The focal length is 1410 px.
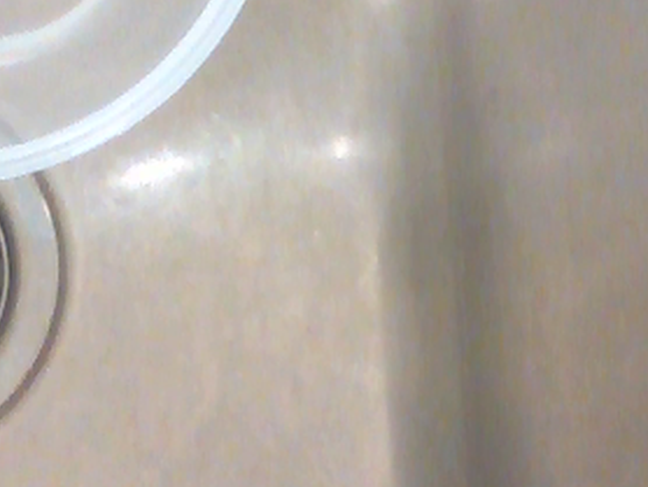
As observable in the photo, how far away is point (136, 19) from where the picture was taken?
1.184 feet

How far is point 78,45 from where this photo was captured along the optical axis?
0.371 metres

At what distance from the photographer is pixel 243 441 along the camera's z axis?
38.9 centimetres

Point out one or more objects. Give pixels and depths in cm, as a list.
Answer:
- sink (420, 366): 38.3 cm

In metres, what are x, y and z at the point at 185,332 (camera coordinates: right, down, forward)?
(-0.038, 0.025, 0.390)

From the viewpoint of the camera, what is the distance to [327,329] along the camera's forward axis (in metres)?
0.390

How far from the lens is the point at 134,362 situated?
0.389m

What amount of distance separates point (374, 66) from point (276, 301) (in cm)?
7.0

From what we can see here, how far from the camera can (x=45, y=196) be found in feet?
1.283

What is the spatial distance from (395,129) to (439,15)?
1.34 inches

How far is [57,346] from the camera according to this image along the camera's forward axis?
0.388 metres

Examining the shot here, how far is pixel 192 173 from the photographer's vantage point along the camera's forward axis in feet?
1.286

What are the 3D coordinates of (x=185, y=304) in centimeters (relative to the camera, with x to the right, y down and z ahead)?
(-3.8, 1.7, 39.0)

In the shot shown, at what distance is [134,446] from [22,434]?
0.031 meters

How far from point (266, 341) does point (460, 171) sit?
7.2 centimetres
